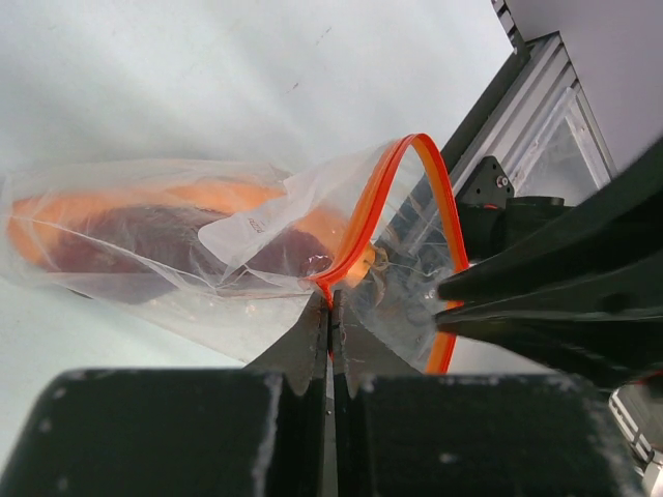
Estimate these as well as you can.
[request] Suppose a robot must pull the red-orange zip strip, not push it, so it ends up further off-centre in the image. Which side of the red-orange zip strip should the gripper hold, right or left?
[reply] Right.
[request] In the camera's view, would moving the gripper a little to the right bring it sideways nearer to the red-orange zip strip?
[reply] Yes.
